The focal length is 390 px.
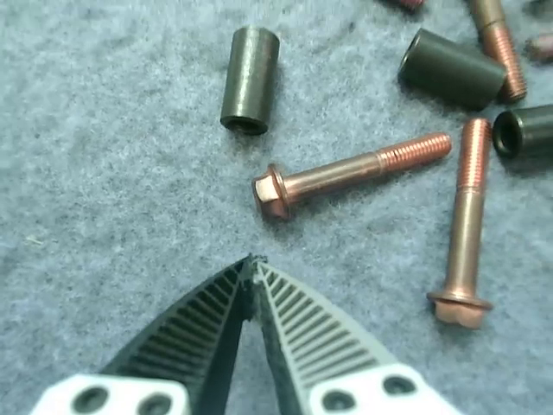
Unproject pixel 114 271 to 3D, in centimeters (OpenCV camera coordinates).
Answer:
(-5.9, 2.4, 14.2)

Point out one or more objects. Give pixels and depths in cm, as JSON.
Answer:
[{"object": "bolt", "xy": [346, 175], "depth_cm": 13.8}, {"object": "sleeve", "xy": [251, 79], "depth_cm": 13.7}]

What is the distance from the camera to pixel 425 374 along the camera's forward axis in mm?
137

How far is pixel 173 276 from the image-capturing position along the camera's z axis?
0.465 ft

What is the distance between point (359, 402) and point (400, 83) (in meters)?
0.12

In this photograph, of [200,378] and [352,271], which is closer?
[200,378]

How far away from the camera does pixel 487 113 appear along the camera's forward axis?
0.493ft

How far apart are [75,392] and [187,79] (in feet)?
0.38

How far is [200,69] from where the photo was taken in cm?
15.3

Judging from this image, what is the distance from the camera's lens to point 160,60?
0.503 ft

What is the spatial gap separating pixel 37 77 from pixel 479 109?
0.17 meters

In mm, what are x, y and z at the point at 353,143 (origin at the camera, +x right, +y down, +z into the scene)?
(30, -24, 149)

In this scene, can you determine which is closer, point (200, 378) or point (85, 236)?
point (200, 378)

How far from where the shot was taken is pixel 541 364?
13.7cm

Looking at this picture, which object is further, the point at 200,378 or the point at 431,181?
the point at 431,181

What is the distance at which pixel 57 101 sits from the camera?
0.496 feet

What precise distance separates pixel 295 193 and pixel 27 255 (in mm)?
101

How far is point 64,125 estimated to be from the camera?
0.491 feet
